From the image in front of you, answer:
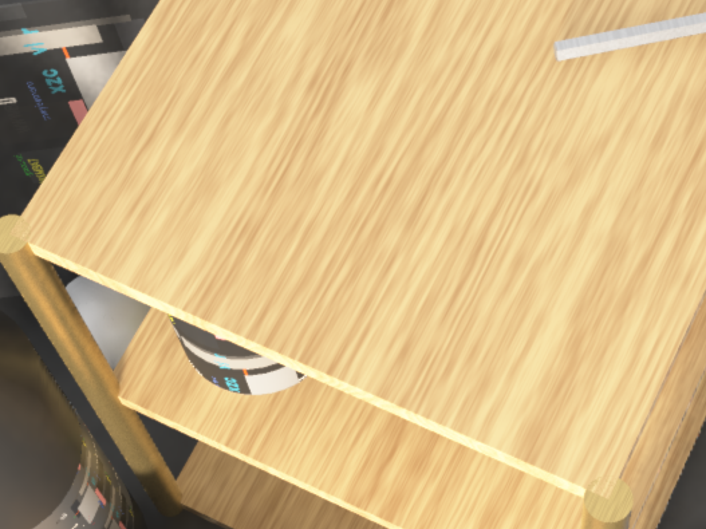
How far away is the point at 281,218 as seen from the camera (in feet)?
2.06

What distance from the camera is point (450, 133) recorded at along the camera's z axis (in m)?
0.64

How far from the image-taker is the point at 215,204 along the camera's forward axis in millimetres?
632

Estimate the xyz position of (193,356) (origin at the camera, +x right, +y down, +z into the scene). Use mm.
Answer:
(-71, 41, 748)

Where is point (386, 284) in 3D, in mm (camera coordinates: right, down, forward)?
(12, 7, 611)

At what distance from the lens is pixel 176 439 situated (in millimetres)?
940

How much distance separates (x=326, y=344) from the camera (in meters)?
0.60

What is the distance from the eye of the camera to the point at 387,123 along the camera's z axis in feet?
2.10

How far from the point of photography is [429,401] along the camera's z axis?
58.9 centimetres

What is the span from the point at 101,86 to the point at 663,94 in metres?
0.29

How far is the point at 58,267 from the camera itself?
96.1 centimetres

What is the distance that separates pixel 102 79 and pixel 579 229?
0.28 m

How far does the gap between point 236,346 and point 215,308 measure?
101 mm

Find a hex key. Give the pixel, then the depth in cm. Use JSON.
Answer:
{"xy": [671, 27], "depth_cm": 63.9}
